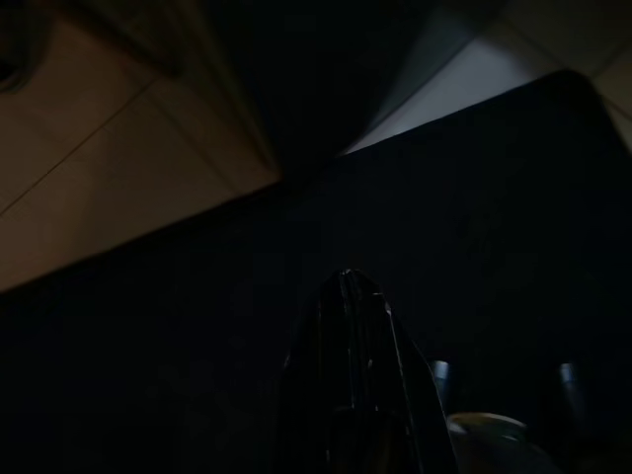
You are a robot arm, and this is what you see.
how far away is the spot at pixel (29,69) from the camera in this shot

Roughly 88.8 centimeters from the viewpoint.

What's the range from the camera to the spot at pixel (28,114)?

That's 88.3 centimeters.

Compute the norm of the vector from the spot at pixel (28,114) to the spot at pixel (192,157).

approx 39.9 centimeters

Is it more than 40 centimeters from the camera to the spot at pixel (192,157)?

Yes.

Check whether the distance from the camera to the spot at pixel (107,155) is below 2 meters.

Yes.

